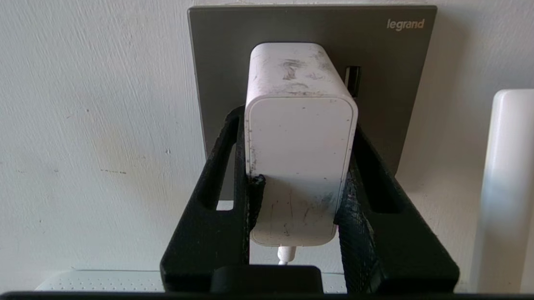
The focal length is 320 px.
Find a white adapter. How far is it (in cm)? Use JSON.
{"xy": [301, 111], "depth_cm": 8.7}
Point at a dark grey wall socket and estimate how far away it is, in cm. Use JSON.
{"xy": [374, 37], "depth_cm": 11.9}
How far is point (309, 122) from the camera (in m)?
0.09
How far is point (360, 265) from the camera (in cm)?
7.9
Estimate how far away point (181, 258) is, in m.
0.07
